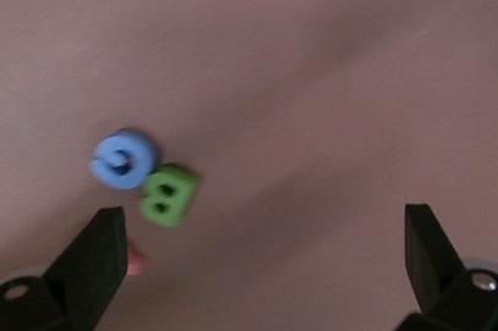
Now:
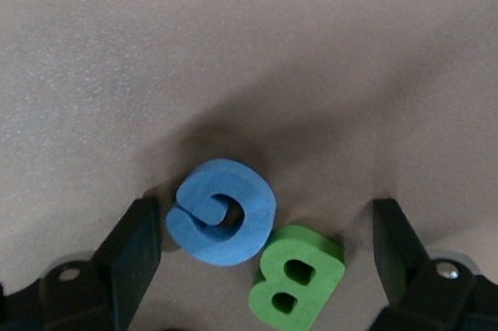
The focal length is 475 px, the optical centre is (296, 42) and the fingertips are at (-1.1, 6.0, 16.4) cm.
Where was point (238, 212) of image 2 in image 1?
[131, 159]
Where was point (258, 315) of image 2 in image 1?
[146, 216]
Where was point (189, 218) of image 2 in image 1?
[103, 164]
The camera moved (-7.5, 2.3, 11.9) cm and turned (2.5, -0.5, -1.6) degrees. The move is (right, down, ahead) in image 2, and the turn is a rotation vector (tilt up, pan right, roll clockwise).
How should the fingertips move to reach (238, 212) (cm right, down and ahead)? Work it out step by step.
Same point in image 1: (131, 159)
Lens distortion: small
Corrected for the turn = (131, 159) rotated by (-2.5, 0.5, 1.6) degrees = (130, 176)
Disparity in x = 130 - 238 = -108 px
Pixels from centre = 130 - 296 = -166 px
Depth = (focal length * move right - pixels from centre * move ahead) / disparity = (475 * (-7.5) - (-166) * 11.9) / (-108) = (-3562.5 - (-1975.4)) / (-108) = -1587.1 / (-108) = 14.7 cm
Right of the camera = (x - centre x) * depth / focal length = (238 - 296) * 14.7 / 475 = -1.8 cm
Down from the camera = (y - centre y) * depth / focal length = (212 - 42) * 14.7 / 475 = 5.3 cm
From the fingertips = (right, down, depth) - fingertips = (-1.8, 5.3, 14.7) - (-1.1, 6.0, 16.4) = (-0.7, -0.7, -1.7) cm
Would closing now pinch that exact spot? yes
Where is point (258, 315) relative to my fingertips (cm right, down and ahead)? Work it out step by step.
Same point in image 1: (146, 216)
Lens distortion: small
Corrected for the turn = (146, 216) rotated by (-2.5, 0.5, 1.6) degrees = (143, 235)
Disparity in x = 143 - 258 = -115 px
Pixels from centre = 143 - 296 = -153 px
Depth = (focal length * move right - pixels from centre * move ahead) / disparity = (475 * (-7.5) - (-153) * 11.9) / (-115) = (-3562.5 - (-1820.7)) / (-115) = -1741.8 / (-115) = 15.1 cm
Right of the camera = (x - centre x) * depth / focal length = (258 - 296) * 15.1 / 475 = -1.2 cm
Down from the camera = (y - centre y) * depth / focal length = (315 - 42) * 15.1 / 475 = 8.7 cm
From the fingertips = (right, down, depth) - fingertips = (-1.2, 8.7, 15.1) - (-1.1, 6.0, 16.4) = (-0.1, 2.7, -1.3) cm
Would closing now pinch that exact spot? no
